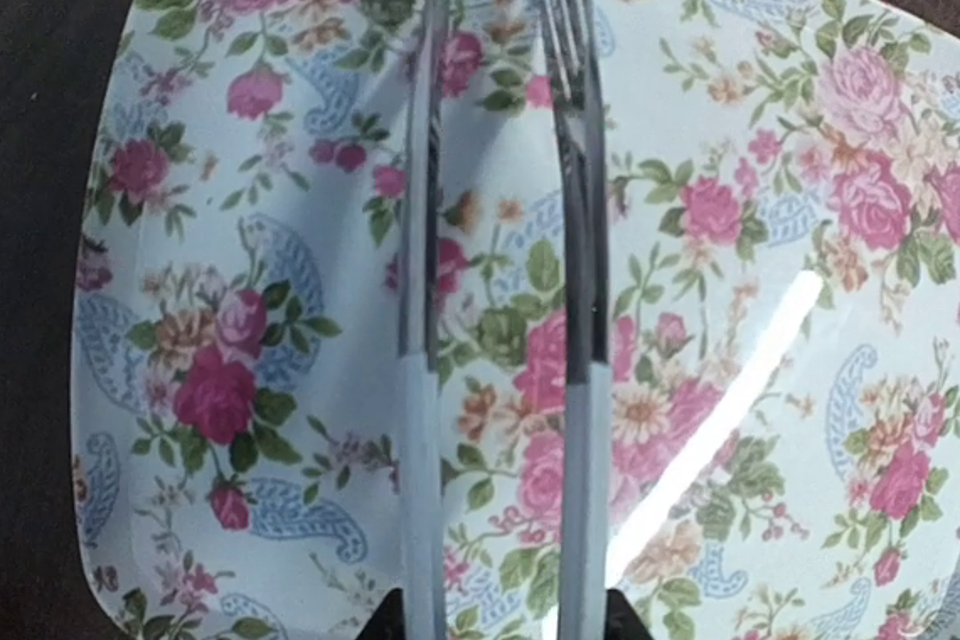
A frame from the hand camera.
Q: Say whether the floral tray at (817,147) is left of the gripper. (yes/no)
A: no
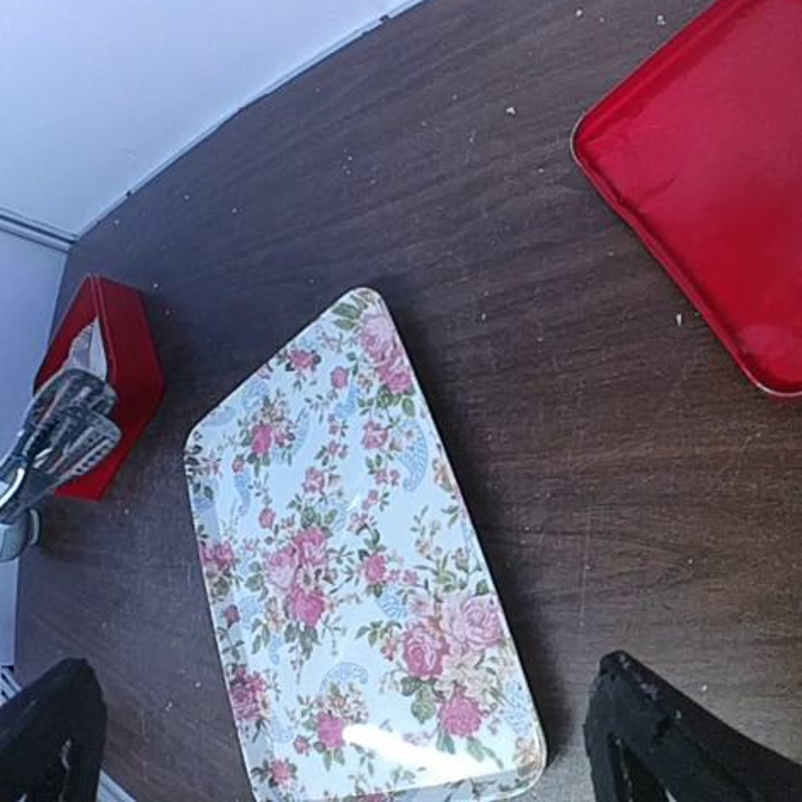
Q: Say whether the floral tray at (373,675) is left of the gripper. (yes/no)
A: no
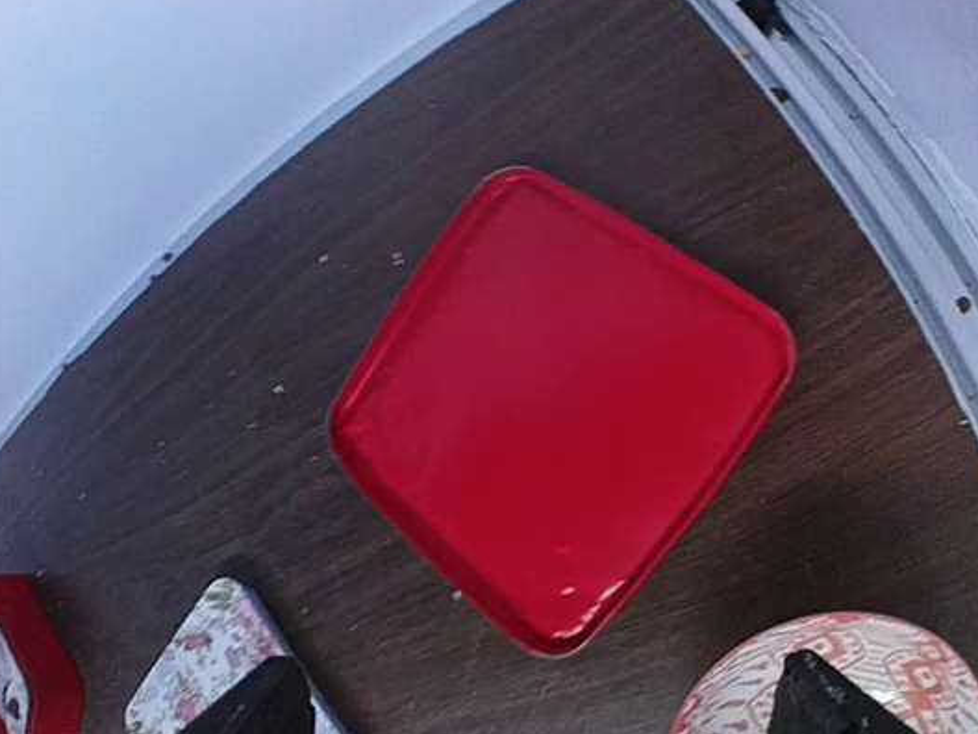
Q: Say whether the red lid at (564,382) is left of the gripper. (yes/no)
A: no
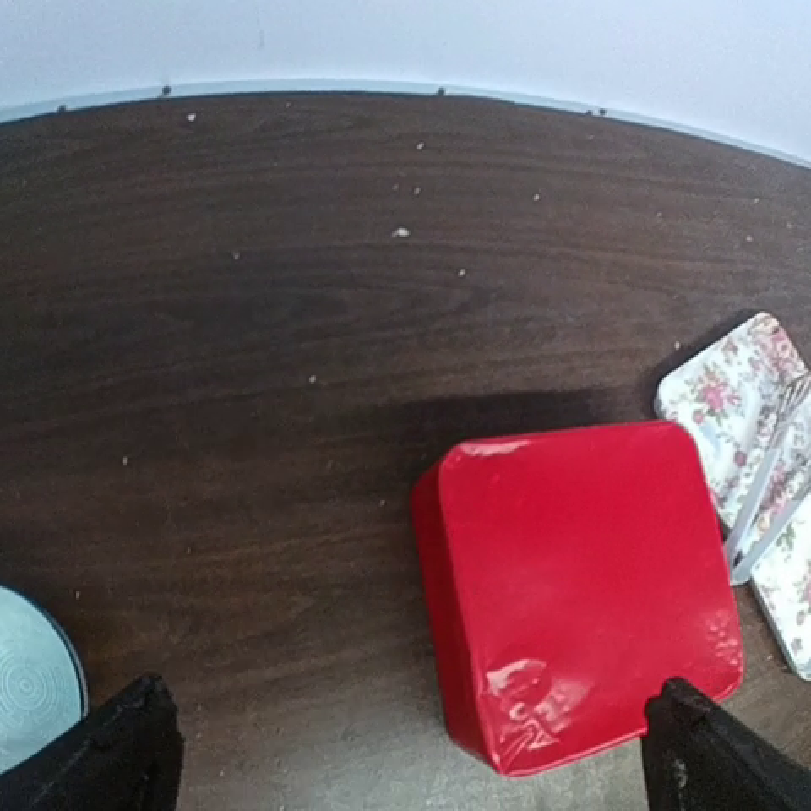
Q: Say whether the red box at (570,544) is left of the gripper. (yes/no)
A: no
